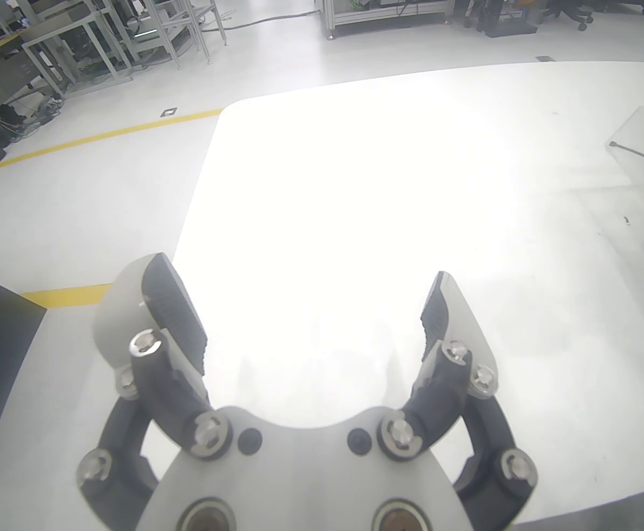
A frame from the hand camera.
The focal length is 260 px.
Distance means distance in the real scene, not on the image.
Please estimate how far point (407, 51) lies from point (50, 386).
125.1 inches.
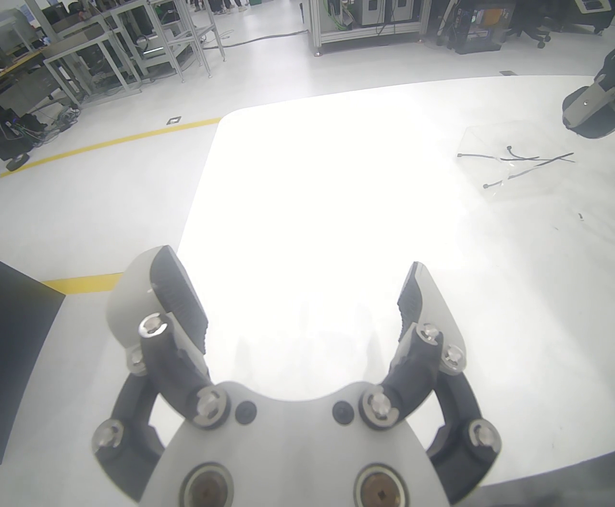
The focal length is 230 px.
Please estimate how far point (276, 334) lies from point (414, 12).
138.1 inches.
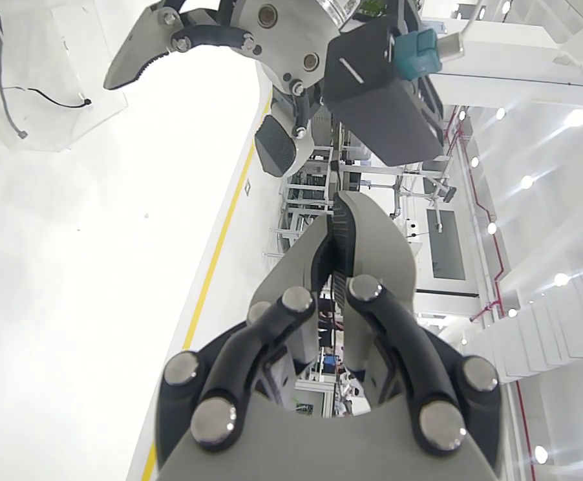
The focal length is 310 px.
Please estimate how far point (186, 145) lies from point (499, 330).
248.3 inches.
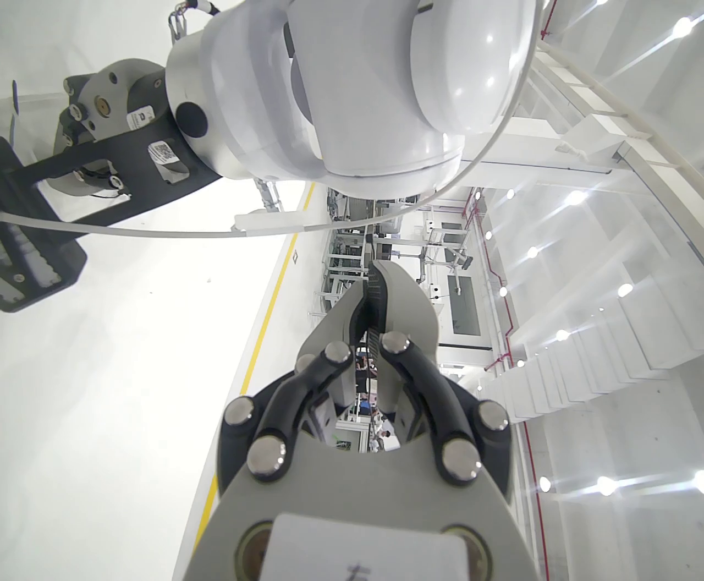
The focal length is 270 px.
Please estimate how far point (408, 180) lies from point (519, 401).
233.7 inches.
